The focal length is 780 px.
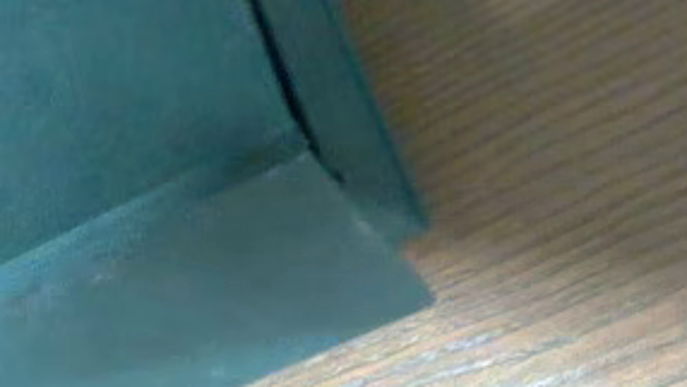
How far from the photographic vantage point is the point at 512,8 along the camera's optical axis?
22.3 cm

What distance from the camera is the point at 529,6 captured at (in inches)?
8.72

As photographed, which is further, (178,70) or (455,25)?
(455,25)

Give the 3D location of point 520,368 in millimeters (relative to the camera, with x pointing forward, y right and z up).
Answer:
(205, 47, -47)

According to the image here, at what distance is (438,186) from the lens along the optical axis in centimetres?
22.1

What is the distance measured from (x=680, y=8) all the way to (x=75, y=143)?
0.159 m

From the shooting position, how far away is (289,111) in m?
0.137

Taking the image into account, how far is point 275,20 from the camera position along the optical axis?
0.151 meters

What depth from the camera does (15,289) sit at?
14.8cm

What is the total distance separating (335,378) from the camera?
22.0cm

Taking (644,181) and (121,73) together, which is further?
(644,181)

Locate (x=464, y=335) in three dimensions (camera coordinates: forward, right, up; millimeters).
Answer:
(211, 33, -39)

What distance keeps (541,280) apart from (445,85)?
2.43 inches

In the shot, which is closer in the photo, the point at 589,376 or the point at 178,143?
the point at 178,143

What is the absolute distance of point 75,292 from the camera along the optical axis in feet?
0.494

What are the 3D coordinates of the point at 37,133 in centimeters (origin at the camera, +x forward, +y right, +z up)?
(15.3, -5.9, 1.1)

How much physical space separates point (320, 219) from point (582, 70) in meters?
0.101

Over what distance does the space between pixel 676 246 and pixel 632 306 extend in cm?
1.9

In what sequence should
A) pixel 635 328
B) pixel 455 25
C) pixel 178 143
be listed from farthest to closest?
pixel 455 25 → pixel 635 328 → pixel 178 143

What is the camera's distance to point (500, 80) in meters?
0.220

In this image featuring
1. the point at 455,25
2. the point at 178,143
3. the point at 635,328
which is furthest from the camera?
the point at 455,25

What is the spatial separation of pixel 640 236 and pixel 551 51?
5.7cm
